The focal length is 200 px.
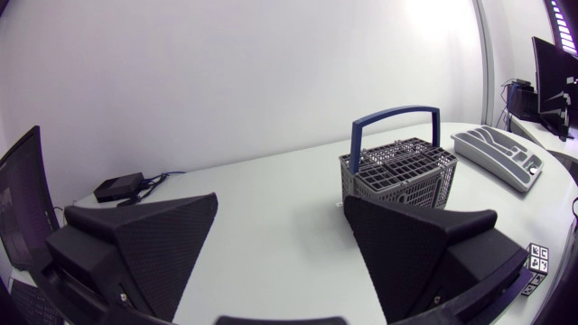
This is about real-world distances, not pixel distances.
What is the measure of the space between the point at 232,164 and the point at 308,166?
0.297 metres

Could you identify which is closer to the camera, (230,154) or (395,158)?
(395,158)

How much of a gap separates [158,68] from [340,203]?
0.759 meters

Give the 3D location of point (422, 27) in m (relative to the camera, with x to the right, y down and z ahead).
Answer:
(0.688, -0.582, 0.688)

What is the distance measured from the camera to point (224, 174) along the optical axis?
27.37 inches

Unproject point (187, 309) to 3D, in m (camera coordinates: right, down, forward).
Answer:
(-0.151, 0.263, 0.229)

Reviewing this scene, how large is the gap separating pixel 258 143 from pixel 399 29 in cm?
80.5

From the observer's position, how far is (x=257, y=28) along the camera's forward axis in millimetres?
638

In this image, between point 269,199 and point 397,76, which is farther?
point 397,76

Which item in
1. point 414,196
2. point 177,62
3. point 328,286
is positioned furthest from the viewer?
point 177,62

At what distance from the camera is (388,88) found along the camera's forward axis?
0.773 m

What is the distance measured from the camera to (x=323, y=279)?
0.884ft

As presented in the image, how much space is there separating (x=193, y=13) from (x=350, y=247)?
0.841 m

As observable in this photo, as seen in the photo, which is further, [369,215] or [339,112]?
[339,112]

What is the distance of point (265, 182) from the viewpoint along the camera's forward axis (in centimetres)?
59.7

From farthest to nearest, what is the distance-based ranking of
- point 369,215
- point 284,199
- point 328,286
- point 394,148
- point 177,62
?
point 177,62
point 284,199
point 394,148
point 328,286
point 369,215

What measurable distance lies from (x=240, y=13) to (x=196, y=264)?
0.762m

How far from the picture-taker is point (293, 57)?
69.1 cm

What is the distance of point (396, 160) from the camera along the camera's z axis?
34.0 centimetres

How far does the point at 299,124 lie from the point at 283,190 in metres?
0.317

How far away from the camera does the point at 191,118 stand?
2.351 feet

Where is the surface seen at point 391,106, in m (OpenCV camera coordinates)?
(0.494, -0.184, 0.804)

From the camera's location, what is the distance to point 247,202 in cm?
51.5
